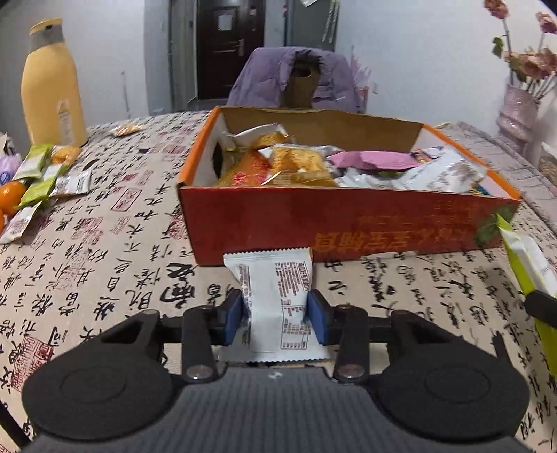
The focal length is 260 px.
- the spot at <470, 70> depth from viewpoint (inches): 27.7
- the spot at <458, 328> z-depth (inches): 6.0
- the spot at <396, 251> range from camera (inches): 8.0
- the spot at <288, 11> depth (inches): 82.0
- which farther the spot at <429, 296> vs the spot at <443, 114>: spot at <443, 114>
